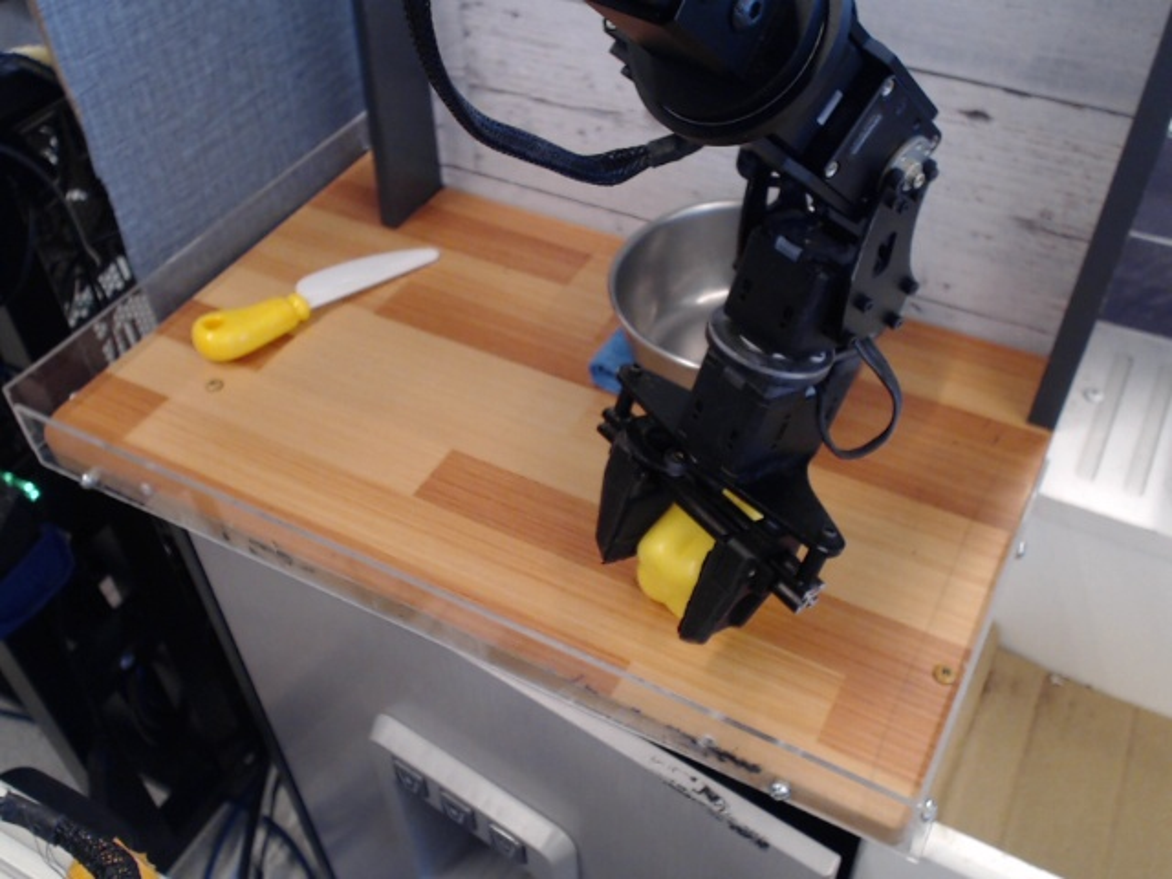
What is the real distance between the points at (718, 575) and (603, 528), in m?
0.059
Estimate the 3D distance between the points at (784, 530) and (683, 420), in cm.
4.9
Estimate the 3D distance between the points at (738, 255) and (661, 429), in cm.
7.4
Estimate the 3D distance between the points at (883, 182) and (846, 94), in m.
0.030
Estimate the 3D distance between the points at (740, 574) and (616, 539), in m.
0.064
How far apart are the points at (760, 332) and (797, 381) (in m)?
0.018
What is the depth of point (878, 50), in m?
0.257
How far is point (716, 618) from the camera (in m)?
0.369
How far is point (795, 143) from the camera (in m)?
0.262
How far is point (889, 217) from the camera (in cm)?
29.7
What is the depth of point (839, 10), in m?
0.224
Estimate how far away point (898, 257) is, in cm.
31.7
